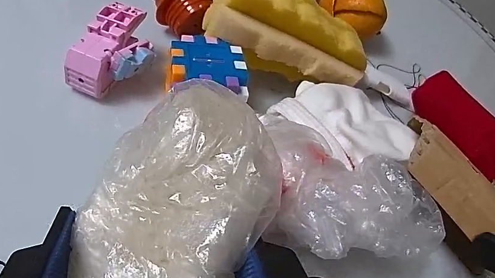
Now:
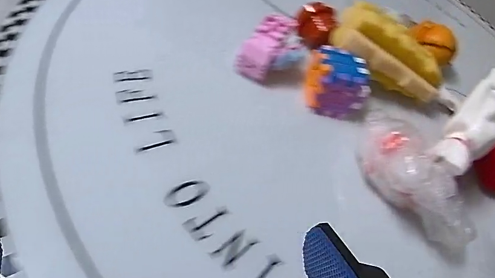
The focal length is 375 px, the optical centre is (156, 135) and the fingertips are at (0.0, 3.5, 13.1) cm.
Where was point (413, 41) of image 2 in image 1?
[320, 11]
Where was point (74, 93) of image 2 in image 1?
out of view
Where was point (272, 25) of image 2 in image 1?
[109, 19]
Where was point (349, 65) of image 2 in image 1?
[220, 59]
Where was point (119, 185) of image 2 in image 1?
out of view
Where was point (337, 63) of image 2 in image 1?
[198, 60]
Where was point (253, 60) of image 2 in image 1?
[82, 72]
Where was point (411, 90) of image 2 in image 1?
[323, 78]
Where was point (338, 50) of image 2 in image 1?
[204, 40]
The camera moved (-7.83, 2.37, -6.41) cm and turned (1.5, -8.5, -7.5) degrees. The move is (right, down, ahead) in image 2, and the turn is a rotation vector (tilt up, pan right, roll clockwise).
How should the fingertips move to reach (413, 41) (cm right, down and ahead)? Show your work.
Same point in image 1: (320, 11)
Lens distortion: too large to triangulate
Depth by eye ~ 24.9 cm
Right of the camera ~ 21.3 cm
Down from the camera ~ -7.7 cm
Offset = (right, down, depth) - fingertips = (21.3, -7.7, 24.9) - (0.0, 3.5, 13.1) = (21.3, -11.2, 11.8) cm
Is that point where the fingertips would close? no
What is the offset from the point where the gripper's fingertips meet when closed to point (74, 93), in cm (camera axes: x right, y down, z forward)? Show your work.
Same point in image 1: out of view, so can't triangulate
Depth by eye ~ 26.4 cm
Right of the camera = (x - centre x) * depth / focal length = (74 - 156) * 26.4 / 375 = -5.8 cm
Down from the camera = (y - centre y) * depth / focal length = (93 - 135) * 26.4 / 375 = -3.0 cm
Offset = (right, down, depth) - fingertips = (-5.8, -3.0, 26.4) - (0.0, 3.5, 13.1) = (-5.8, -6.5, 13.3) cm
Is that point where the fingertips would close? no
